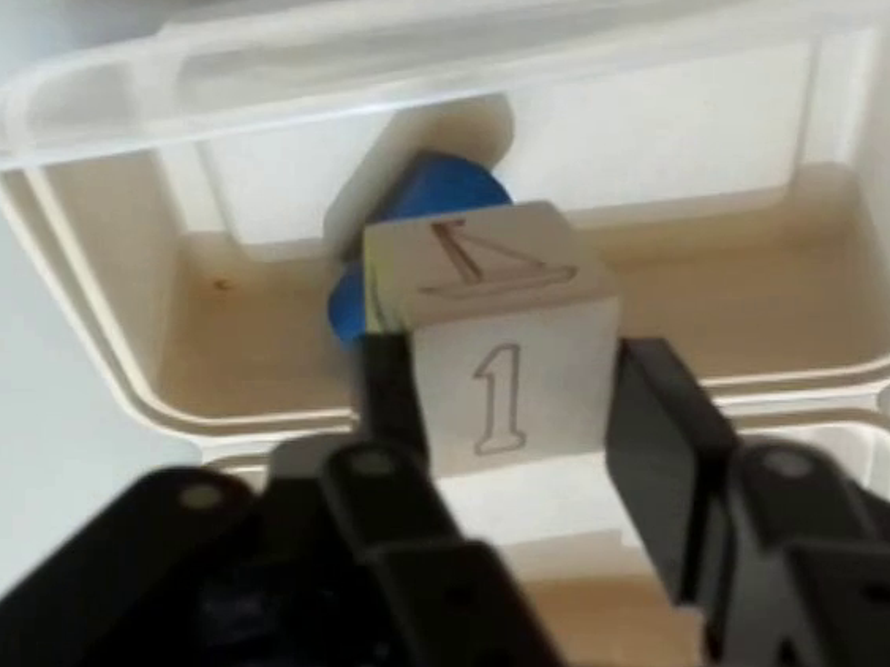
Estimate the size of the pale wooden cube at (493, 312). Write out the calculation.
Actual span: about 3.9 cm
Edge pixels: (479, 211), (515, 464)
Span in pixels = sqrt((515 - 479)^2 + (464 - 211)^2) = 256 px
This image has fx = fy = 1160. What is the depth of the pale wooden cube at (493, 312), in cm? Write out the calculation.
Distance from the camera = focal length * actual span / span in pixels = 1160 * 3.9 / 256 = 17.7 cm
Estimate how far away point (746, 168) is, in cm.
34.4
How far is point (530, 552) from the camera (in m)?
0.453
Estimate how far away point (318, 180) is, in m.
0.353
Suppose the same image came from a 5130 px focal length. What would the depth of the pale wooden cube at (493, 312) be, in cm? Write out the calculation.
Distance from the camera = focal length * actual span / span in pixels = 5130 * 3.9 / 256 = 78.2 cm
